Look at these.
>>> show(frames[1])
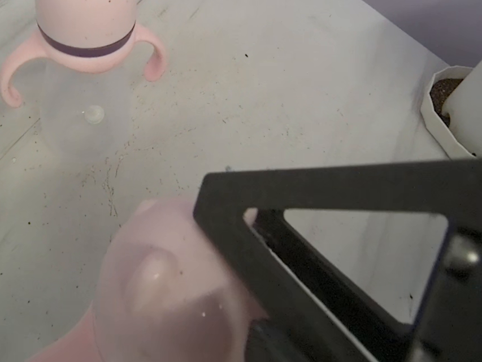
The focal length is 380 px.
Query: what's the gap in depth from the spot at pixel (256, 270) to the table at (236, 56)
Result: approx. 0.353 meters
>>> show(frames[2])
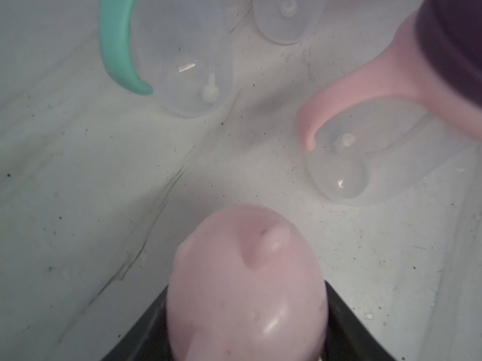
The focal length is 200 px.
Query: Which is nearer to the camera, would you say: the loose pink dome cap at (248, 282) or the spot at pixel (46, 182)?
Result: the loose pink dome cap at (248, 282)
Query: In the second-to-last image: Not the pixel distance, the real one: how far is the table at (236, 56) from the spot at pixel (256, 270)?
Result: approx. 0.389 meters
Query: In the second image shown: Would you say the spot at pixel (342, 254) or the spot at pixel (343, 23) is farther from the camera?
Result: the spot at pixel (343, 23)
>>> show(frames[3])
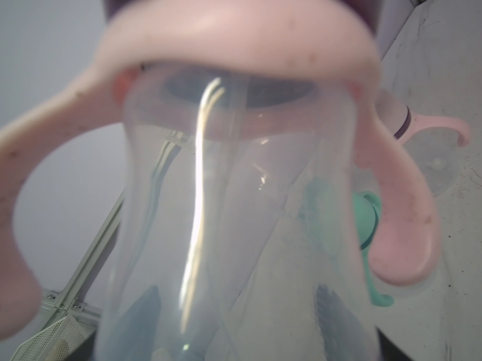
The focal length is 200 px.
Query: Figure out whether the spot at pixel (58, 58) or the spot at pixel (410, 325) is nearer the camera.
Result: the spot at pixel (410, 325)
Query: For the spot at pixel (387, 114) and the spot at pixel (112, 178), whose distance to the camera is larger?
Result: the spot at pixel (112, 178)
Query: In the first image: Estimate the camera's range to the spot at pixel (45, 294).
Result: approx. 0.265 meters
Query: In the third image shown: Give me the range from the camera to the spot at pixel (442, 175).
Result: approx. 0.309 meters
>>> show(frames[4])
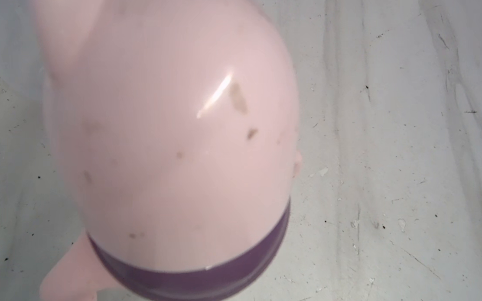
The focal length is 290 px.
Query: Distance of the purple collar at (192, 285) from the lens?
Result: approx. 0.079 meters
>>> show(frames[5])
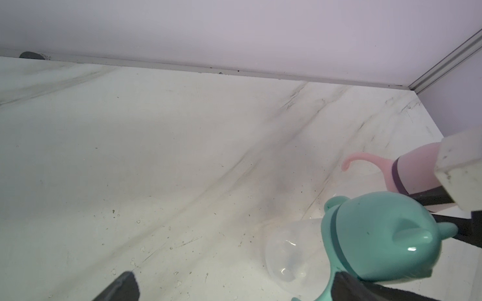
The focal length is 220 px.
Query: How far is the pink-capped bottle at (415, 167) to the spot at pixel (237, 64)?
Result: approx. 0.348 meters
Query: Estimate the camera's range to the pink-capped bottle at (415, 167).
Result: approx. 0.239 meters
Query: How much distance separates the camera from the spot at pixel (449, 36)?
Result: approx. 0.568 meters
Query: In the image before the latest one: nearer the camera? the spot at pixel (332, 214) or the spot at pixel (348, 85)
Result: the spot at pixel (332, 214)
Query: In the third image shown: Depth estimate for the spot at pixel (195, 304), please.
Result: approx. 0.080 meters
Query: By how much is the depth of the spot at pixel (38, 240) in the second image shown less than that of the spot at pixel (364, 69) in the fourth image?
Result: 0.158 meters
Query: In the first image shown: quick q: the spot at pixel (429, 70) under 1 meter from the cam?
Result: yes
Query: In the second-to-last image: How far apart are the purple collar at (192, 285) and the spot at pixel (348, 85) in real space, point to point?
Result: approx. 0.279 meters
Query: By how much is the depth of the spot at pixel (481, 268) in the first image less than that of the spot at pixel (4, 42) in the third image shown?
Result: 0.318 meters
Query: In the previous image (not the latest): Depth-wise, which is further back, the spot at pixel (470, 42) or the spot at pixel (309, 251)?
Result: the spot at pixel (470, 42)
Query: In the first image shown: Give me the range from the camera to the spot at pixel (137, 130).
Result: approx. 0.364 meters
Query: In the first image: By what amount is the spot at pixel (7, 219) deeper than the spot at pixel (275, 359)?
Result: approx. 0.187 meters
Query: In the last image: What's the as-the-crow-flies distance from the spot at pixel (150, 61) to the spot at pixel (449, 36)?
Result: approx. 0.716 meters
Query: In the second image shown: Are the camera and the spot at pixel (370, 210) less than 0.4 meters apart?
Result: yes
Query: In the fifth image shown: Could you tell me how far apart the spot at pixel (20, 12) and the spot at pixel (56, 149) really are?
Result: approx. 0.182 meters
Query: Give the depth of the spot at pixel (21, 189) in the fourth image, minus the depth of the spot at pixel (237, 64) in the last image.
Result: -0.254 meters
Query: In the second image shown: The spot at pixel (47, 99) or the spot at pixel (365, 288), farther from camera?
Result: the spot at pixel (47, 99)
